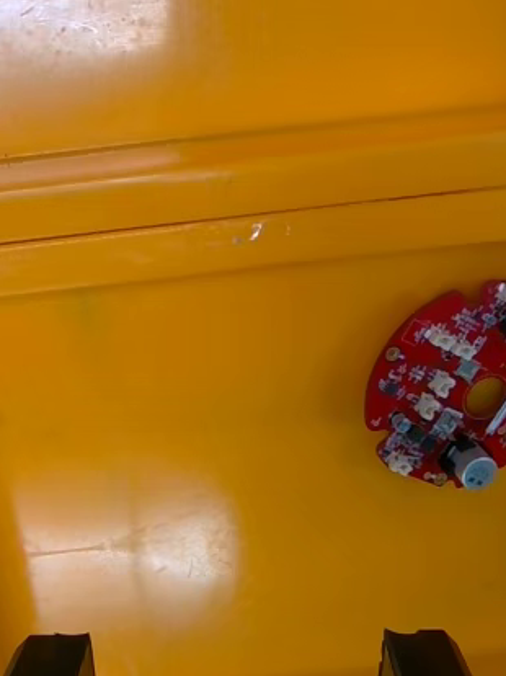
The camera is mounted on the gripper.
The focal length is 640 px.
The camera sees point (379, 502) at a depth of 29.2 cm.
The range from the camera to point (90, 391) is 26.5 cm.
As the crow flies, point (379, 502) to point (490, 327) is 9.5 cm.
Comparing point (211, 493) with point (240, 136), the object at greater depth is point (211, 493).
